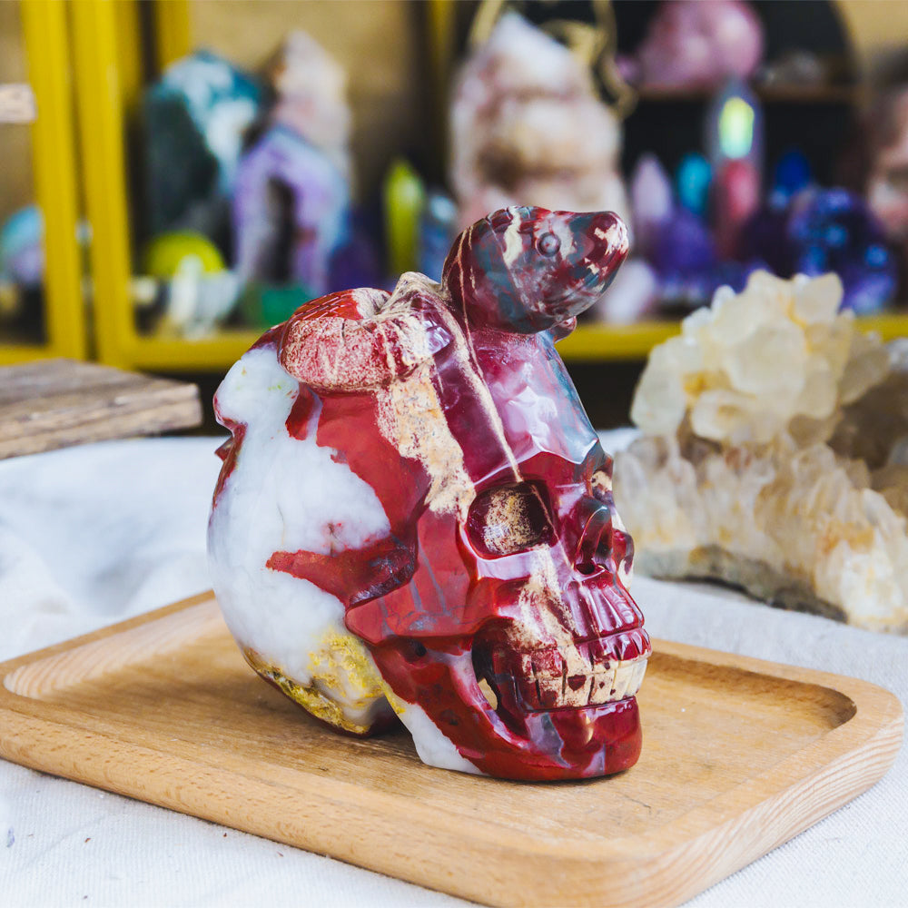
### width of the carved crystal figurine at column 437, row 512?
Around 9.7 centimetres.

### Please tell me the depth of the carved crystal figurine at column 437, row 512 as seen from the camera.
Around 44.6 centimetres.

